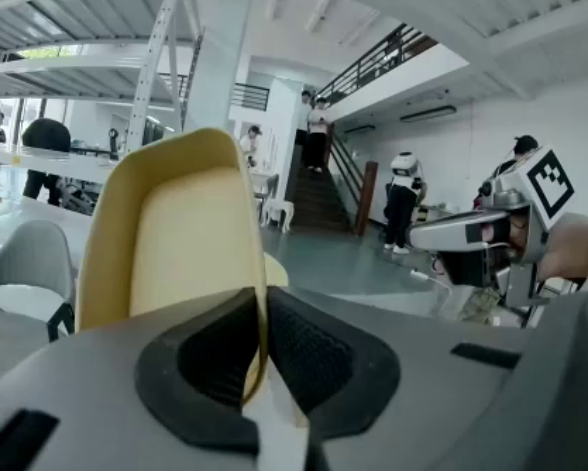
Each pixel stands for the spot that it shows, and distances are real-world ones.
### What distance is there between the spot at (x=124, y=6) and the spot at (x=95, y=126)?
That's roughly 5.29 m.

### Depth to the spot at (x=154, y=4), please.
The depth is 0.49 m.

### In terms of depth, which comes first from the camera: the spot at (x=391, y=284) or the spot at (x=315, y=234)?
The spot at (x=391, y=284).

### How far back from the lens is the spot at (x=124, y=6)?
It's roughly 0.44 m from the lens.

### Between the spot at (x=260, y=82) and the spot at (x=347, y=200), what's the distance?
I get 4.51 m.

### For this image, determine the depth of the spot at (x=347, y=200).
Somewhere near 4.56 m.

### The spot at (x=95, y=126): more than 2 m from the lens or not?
Yes.

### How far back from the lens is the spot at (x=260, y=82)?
The spot at (x=260, y=82) sits about 5.36 m away.

